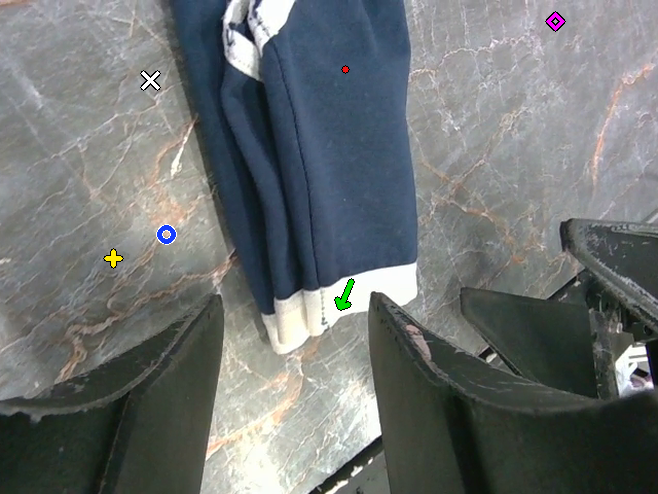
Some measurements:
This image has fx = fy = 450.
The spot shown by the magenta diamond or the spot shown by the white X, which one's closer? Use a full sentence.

It looks like the spot shown by the white X is nearer.

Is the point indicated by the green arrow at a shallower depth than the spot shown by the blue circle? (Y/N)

N

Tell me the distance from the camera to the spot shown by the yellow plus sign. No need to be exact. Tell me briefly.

That's 0.13 metres.

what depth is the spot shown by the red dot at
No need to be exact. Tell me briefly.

0.15 metres or so.

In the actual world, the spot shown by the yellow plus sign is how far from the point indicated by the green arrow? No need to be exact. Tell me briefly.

approx 0.08 metres

